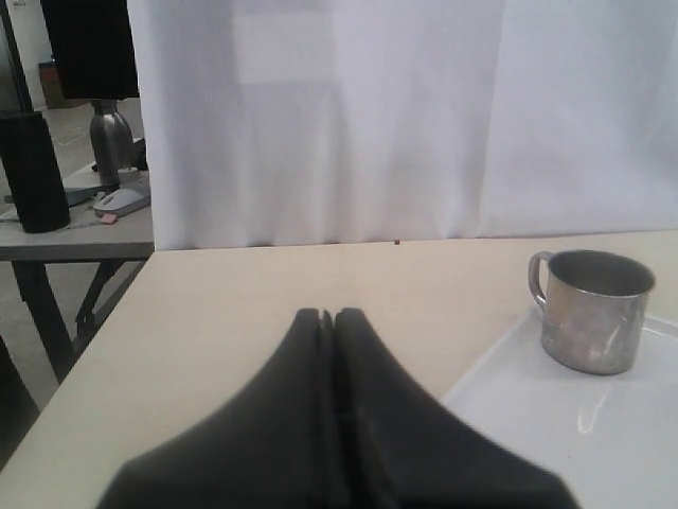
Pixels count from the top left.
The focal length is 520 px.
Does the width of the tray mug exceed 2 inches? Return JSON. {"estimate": true}
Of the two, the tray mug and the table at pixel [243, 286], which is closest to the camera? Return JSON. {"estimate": "tray mug"}
